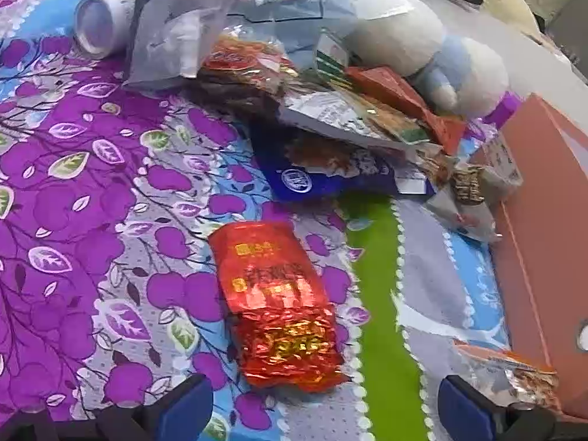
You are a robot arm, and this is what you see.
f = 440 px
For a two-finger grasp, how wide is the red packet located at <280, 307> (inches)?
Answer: 2in
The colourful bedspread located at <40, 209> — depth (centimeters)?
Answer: 19cm
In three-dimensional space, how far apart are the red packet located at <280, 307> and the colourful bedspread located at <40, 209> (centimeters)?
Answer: 14cm
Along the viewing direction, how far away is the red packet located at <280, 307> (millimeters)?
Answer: 209mm
